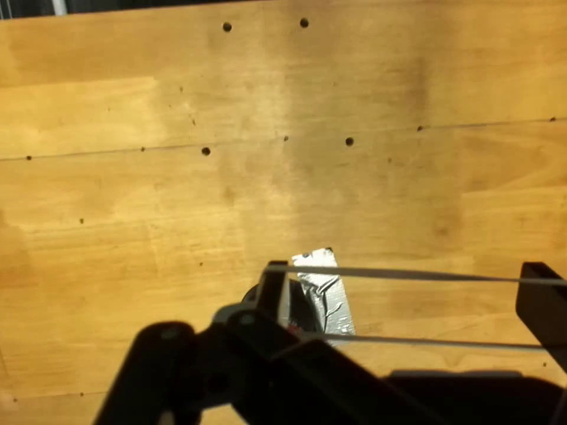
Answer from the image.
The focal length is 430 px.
Estimate the distance between the camera and pixel x=149, y=227. Report lengths in centimetres.
Answer:
Measured from the camera, pixel x=149, y=227 is 51.5 cm away.
From where this photo was taken, how far away is pixel x=320, y=117? Report lengths in centimetres.
Answer:
Pixel x=320, y=117 is at a depth of 46.4 cm.
Could you tell me how far apart pixel x=12, y=120 and pixel x=320, y=117 really are? Report lengths in centimetres.
Answer:
Pixel x=12, y=120 and pixel x=320, y=117 sit about 33.1 cm from each other.
Let me know the depth of pixel x=25, y=68. Report lengths in centimetres.
Answer:
From the lens, pixel x=25, y=68 is about 48.1 cm away.
